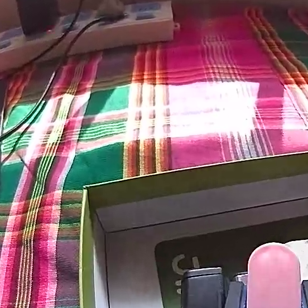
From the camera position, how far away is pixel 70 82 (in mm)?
314

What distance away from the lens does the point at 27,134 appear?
25.9 centimetres

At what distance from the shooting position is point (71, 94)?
29.7 cm

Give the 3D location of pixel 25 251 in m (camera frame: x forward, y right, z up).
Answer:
(0.179, -0.075, -0.050)

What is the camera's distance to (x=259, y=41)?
0.351 meters

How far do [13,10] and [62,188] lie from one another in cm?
38.2

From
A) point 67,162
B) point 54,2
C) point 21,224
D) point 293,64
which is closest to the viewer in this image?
point 21,224

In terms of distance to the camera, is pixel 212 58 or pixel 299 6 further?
pixel 299 6

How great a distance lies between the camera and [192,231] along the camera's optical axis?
0.562ft

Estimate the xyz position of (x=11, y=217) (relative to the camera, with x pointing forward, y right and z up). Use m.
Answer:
(0.200, -0.091, -0.034)

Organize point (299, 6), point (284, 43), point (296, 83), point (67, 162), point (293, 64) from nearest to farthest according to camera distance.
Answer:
point (67, 162) → point (296, 83) → point (293, 64) → point (284, 43) → point (299, 6)

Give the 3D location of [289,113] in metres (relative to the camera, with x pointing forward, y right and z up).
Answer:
(0.242, 0.099, 0.032)

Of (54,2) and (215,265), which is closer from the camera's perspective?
(215,265)

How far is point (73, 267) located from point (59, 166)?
78 millimetres

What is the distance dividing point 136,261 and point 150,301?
2.3 centimetres

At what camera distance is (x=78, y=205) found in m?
0.196

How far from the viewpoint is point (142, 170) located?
0.687 ft

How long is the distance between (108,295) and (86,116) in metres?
0.150

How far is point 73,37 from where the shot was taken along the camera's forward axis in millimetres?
352

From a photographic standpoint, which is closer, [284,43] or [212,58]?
[212,58]

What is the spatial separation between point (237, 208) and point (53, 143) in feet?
0.474

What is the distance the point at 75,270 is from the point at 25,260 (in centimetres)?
3.3

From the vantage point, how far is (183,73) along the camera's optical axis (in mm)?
301
